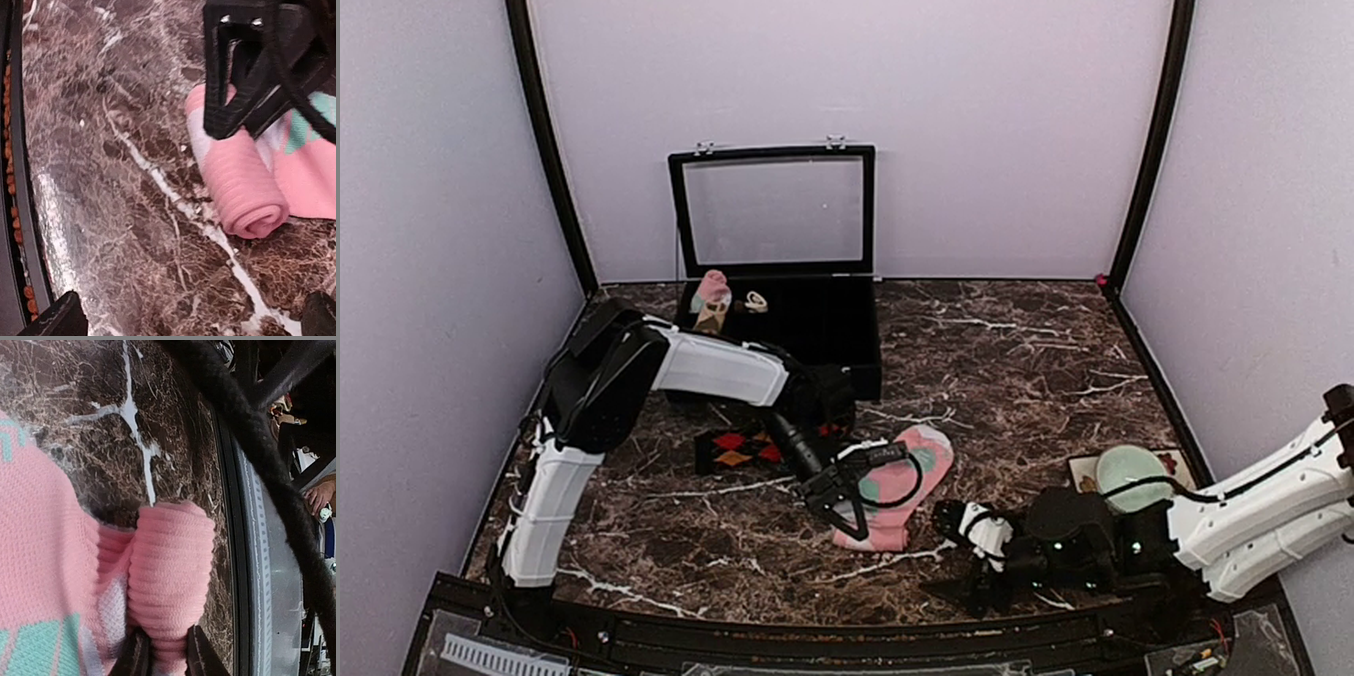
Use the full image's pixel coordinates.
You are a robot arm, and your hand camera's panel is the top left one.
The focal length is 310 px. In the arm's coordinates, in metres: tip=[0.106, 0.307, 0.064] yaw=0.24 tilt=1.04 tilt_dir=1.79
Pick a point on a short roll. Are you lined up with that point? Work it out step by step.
Short roll: at (243, 184)
Spot straight below the gripper: (190, 321)
Error right in the image ~ 0.023 m
Error up in the image ~ 0.058 m
Image right, in the arm's axes = (cos(yaw), sin(yaw)) = (cos(0.24), sin(0.24)) = (0.971, 0.238)
Image up, in the arm's axes = (-sin(yaw), cos(yaw)) = (-0.238, 0.971)
Move = error right * image right + error up * image up = 0.023 * (0.971, 0.238) + 0.058 * (-0.238, 0.971) = (0.009, 0.062) m
Target = tip + move = (0.106, 0.307) + (0.009, 0.062) = (0.115, 0.369) m
Distance to move = sqrt(0.009**2 + 0.062**2) = 0.063 m
Lined up (within 0.02 m)? 0.063 >= 0.02, so no
